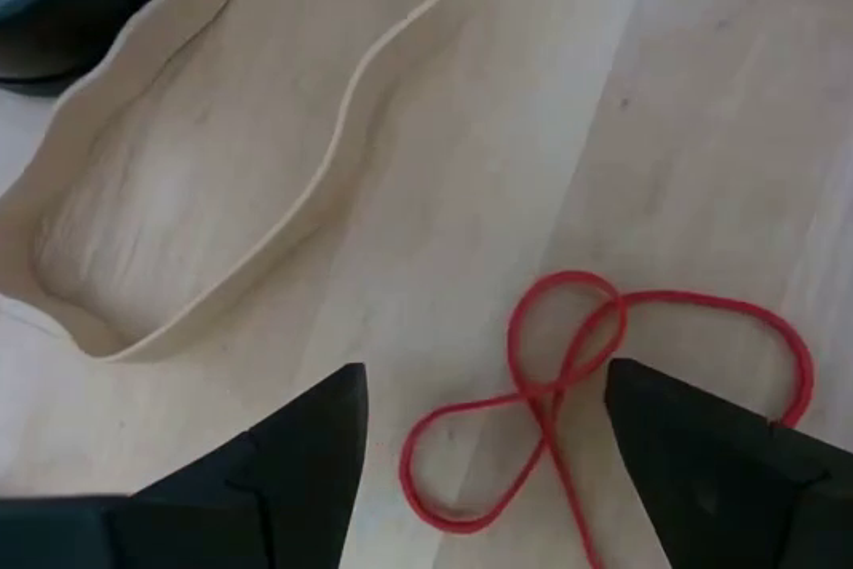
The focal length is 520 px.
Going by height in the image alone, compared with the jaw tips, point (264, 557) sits lower.
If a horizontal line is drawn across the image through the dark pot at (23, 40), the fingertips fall below it.
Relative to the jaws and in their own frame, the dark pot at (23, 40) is 10.9 cm to the left, 6.9 cm up and 3.8 cm forward.
